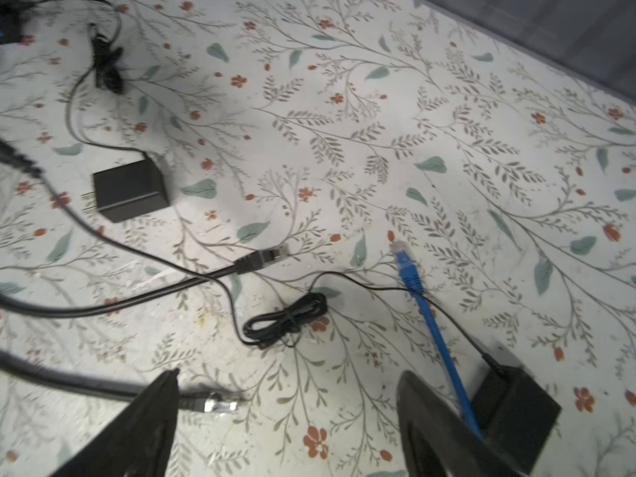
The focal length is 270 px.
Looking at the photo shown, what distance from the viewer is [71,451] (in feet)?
0.54

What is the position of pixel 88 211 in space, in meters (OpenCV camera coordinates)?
(-0.200, -0.022, 0.212)

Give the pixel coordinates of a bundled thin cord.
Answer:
(284, 320)

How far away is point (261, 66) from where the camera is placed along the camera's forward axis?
0.944 feet

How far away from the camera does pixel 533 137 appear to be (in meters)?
0.31

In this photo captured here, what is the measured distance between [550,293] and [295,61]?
32.4 cm

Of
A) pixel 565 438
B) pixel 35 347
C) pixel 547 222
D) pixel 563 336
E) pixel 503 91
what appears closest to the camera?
pixel 35 347

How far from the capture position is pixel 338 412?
0.20 m

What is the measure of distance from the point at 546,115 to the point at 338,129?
0.773ft

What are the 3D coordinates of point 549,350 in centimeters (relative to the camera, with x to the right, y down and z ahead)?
(18.4, 8.4, 24.0)

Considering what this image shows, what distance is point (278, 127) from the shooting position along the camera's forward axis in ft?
0.88

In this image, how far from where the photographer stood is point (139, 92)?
0.26m

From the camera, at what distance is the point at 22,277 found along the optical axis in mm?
189

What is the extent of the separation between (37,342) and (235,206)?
0.575 feet

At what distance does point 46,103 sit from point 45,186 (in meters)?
0.09

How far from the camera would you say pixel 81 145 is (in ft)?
0.75

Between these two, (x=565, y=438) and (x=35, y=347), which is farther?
(x=565, y=438)

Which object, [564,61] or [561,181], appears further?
[564,61]
